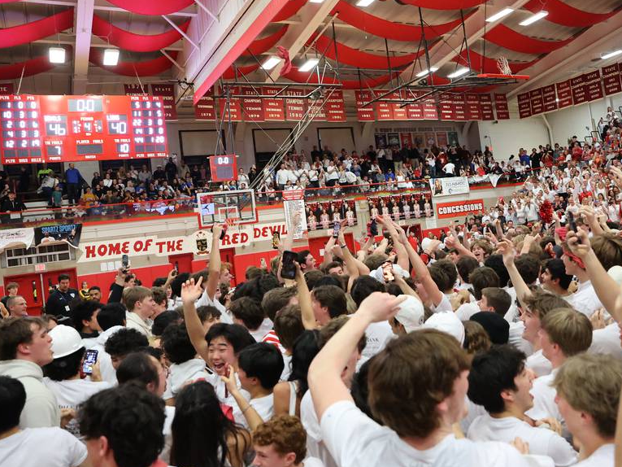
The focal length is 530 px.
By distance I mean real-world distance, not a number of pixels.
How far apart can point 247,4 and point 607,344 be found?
31.7ft

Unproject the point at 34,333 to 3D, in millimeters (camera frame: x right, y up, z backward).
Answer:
(-1595, -579, -3068)

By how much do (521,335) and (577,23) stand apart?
2024 centimetres

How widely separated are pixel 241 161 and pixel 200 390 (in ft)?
68.9

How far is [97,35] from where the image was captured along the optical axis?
14302 millimetres

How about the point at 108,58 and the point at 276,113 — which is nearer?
the point at 108,58

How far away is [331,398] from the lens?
1.59 metres

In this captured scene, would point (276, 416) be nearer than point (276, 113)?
Yes

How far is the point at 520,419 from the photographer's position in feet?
7.65

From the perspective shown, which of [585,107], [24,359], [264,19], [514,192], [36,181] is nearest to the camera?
[24,359]

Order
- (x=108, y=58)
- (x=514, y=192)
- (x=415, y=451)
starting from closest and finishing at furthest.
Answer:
(x=415, y=451)
(x=108, y=58)
(x=514, y=192)

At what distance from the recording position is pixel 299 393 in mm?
2639

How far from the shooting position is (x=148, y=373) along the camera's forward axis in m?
2.85

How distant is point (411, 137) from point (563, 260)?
23.6 m

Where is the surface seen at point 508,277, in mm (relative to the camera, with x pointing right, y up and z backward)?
(2024, -454, -5475)

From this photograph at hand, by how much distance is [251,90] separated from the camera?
19.0 meters

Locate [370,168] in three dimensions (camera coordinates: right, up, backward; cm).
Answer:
(257, 284, -2315)

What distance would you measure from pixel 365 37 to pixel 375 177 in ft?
18.1

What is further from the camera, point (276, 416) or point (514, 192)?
point (514, 192)

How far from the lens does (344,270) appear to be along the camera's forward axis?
7998 mm

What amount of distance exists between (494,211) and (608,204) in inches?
146

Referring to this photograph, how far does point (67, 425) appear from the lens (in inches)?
121

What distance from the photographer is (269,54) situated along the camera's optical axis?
1885cm
